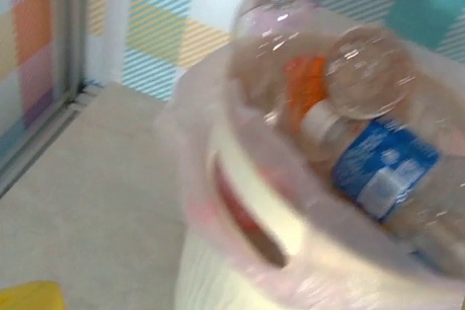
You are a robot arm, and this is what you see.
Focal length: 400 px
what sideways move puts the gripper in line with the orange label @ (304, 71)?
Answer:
3.6 cm to the right
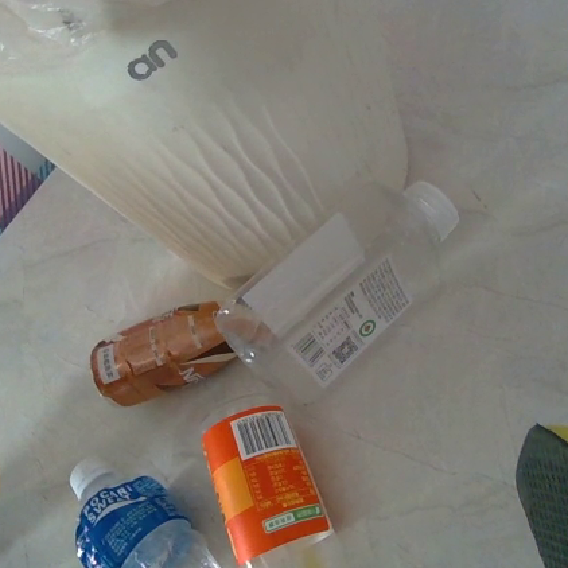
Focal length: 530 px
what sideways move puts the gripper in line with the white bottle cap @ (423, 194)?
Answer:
10.9 cm to the right
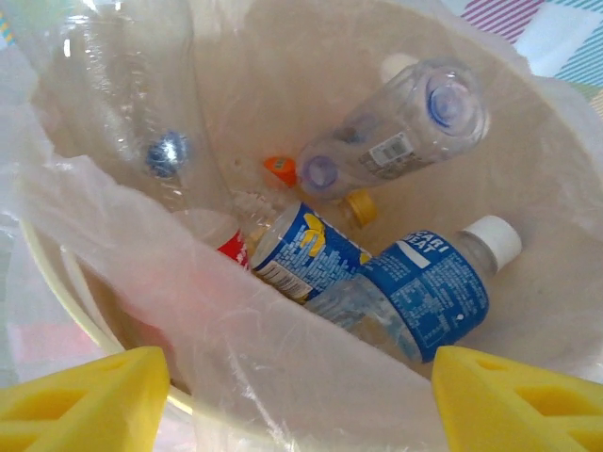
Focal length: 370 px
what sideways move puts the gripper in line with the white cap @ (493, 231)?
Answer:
11.4 cm to the right
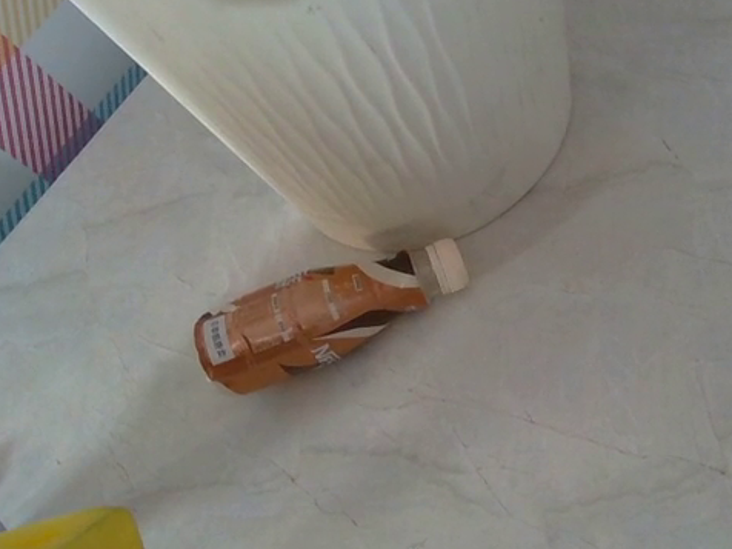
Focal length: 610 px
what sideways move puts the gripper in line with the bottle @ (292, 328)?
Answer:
8.1 cm to the left
